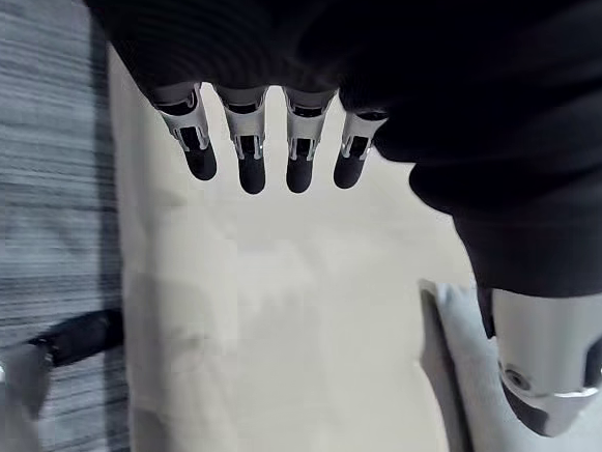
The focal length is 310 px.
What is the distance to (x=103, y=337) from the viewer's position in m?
0.557

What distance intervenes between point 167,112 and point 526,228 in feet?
0.392

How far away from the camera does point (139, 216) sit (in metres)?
0.284

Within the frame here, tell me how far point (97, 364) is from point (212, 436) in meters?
0.437

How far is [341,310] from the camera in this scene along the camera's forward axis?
0.972 feet

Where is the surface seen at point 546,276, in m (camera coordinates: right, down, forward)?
(0.057, 0.012, 0.071)

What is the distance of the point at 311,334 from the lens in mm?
271

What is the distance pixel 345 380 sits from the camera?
28.5cm

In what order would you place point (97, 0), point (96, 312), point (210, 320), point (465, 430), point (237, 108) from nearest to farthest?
point (97, 0) < point (237, 108) < point (210, 320) < point (465, 430) < point (96, 312)

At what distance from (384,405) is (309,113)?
0.299m

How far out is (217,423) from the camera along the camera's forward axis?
23.0 centimetres

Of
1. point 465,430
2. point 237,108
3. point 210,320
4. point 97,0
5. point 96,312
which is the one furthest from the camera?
point 96,312

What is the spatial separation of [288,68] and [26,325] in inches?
25.35

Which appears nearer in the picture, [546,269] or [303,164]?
[546,269]

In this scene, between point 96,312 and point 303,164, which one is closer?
point 303,164

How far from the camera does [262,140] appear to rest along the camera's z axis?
0.502ft

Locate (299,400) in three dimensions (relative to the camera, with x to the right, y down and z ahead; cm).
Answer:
(-0.1, 14.2, 25.3)

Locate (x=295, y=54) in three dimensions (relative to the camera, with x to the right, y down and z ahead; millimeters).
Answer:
(-1, -37, 69)

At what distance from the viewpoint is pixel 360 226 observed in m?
0.330

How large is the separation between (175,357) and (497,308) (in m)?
0.224

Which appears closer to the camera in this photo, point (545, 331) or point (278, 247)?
point (545, 331)

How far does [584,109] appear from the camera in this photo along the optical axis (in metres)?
0.048

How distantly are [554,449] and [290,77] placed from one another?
45.5cm
